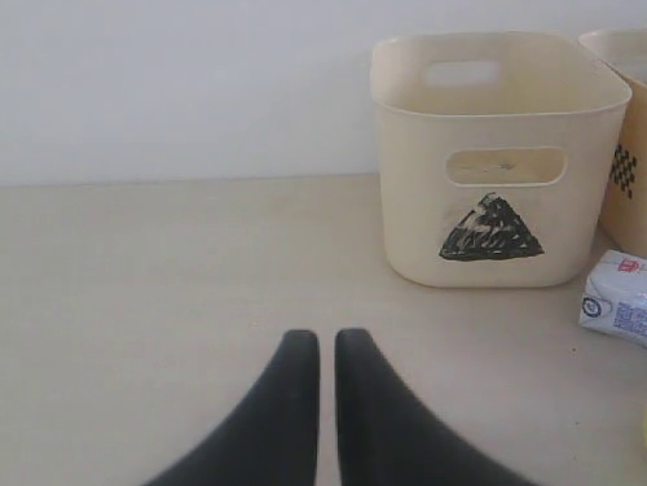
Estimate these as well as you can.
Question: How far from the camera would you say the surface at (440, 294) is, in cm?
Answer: 47.6

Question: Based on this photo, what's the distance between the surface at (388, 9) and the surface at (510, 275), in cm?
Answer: 28.3

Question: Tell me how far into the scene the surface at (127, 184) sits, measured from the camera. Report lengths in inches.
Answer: 26.5

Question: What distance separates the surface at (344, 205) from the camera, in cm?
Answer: 60.8

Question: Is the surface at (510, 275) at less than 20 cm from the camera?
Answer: Nope

